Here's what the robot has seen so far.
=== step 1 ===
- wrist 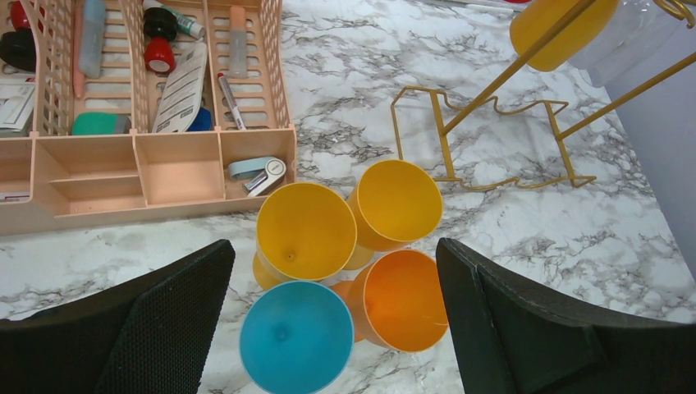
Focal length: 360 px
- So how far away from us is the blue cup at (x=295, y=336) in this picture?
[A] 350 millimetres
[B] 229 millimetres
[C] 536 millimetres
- A
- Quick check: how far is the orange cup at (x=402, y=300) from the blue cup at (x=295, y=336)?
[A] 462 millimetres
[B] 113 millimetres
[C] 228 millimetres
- B
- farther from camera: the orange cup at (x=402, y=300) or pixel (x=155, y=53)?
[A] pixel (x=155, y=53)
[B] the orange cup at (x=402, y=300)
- A
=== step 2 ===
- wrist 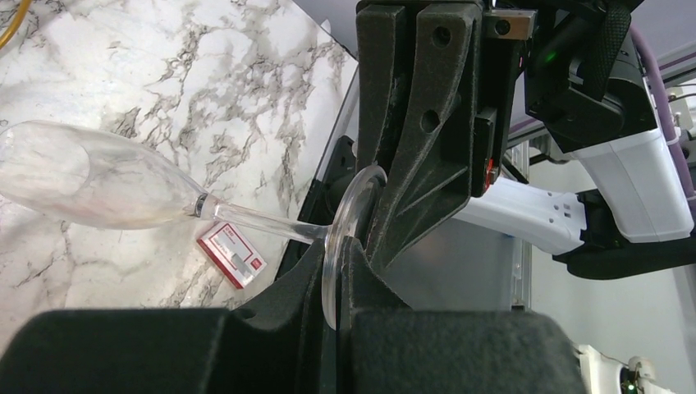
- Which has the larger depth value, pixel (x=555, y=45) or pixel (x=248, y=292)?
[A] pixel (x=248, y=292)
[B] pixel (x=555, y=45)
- A
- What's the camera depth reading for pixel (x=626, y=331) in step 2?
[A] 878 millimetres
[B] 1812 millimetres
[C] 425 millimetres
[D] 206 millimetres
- B
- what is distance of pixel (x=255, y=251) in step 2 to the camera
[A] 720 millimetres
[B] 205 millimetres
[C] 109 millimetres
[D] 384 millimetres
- D
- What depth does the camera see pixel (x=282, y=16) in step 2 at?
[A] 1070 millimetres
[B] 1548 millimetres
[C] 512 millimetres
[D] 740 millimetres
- C
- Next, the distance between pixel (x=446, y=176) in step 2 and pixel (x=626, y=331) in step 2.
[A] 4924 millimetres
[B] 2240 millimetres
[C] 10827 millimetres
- B
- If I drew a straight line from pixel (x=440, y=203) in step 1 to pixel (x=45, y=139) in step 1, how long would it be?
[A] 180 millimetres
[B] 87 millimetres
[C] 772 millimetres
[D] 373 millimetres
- D
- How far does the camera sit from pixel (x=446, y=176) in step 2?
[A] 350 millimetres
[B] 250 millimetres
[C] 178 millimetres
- C
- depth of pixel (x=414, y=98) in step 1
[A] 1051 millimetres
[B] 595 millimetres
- B
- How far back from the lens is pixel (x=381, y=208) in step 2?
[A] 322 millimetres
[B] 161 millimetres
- B
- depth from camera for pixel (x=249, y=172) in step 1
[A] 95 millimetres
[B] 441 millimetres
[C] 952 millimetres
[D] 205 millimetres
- B
